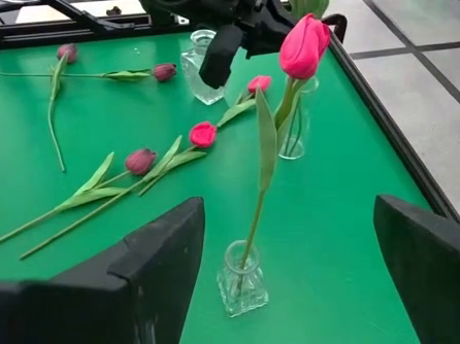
measured depth of the pink tulip at x=305, y=43 - 238 millimeters.
wrist-cam vertical offset from the gripper axis to the small vase at x=239, y=283 - 216 millimeters down.
fingers to the small vase at x=239, y=283 forward along the gripper's axis - 211 millimeters.
the pink tulip at x=305, y=43 up/down from approach axis (gripper frame) - 47 millimeters up.
